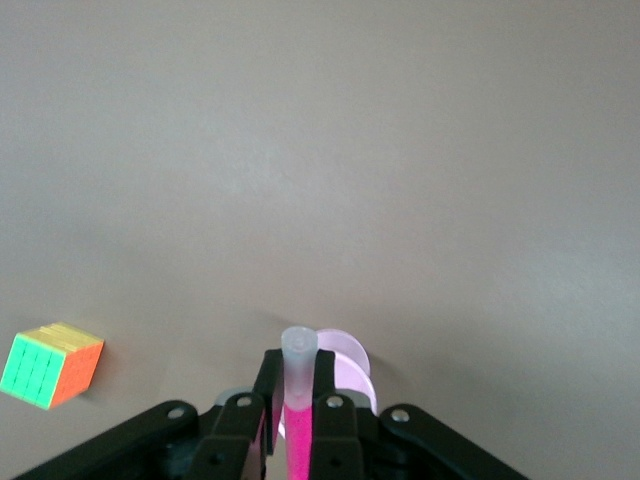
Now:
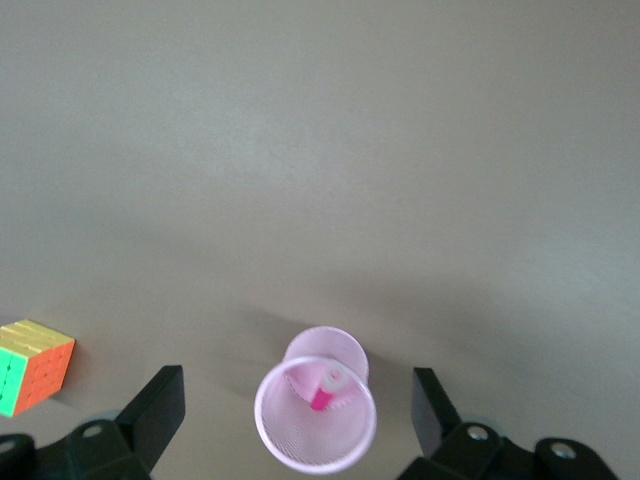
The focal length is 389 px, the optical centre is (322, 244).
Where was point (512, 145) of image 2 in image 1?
[496, 169]
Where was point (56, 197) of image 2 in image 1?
[92, 212]
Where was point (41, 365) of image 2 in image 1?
[75, 362]
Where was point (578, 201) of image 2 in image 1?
[555, 218]
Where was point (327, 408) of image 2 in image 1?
hidden
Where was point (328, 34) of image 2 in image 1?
[334, 73]
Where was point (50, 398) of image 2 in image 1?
[80, 394]
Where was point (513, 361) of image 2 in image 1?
[501, 362]
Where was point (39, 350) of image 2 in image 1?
[74, 348]
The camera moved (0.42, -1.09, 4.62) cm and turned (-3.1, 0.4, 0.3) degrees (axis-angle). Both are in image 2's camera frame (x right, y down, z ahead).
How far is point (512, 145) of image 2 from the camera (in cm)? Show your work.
In image 1: (496, 169)
Lens distortion: small
Without the rotation = (496, 169) rotated by (3.1, -0.4, -0.3) degrees = (494, 146)
Shift in x = 494 - 512 = -18 px
Pixels from centre = 494 - 322 = 172 px
Depth = (focal length · move right - pixels from centre · move ahead) / shift = (389 · 0.42 - 172 · 4.62) / (-18) = (163.38 - 794.64) / (-18) = -631.26 / (-18) = 35.1 cm
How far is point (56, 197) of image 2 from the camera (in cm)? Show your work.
In image 1: (92, 212)
Lens distortion: small
Without the rotation = (92, 212) rotated by (3.1, -0.4, -0.3) degrees = (87, 192)
Shift in x = 87 - 56 = 31 px
Pixels from centre = 87 - 322 = -235 px
Depth = (focal length · move right - pixels from centre · move ahead) / shift = (389 · 0.42 - (-235) · 4.62) / 31 = (163.38 - (-1085.7)) / 31 = 1249.08 / 31 = 40.3 cm
